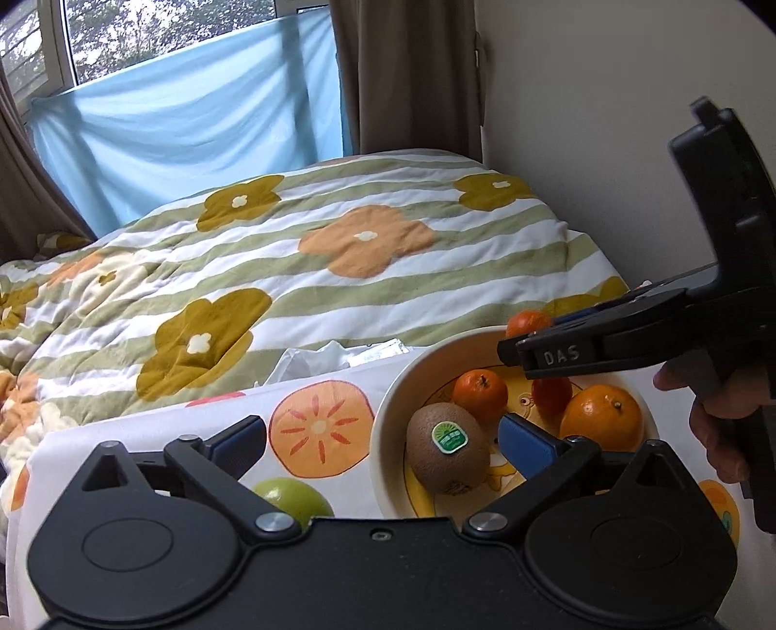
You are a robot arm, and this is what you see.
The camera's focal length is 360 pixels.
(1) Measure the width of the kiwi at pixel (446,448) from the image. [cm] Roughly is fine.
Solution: 5 cm
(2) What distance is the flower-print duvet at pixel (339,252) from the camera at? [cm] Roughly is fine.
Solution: 74 cm
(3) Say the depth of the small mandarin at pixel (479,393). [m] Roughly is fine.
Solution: 0.23 m
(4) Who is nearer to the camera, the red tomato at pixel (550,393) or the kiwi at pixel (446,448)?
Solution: the kiwi
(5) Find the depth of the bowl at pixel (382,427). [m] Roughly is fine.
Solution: 0.22 m
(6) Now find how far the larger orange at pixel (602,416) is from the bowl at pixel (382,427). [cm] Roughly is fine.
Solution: 14 cm
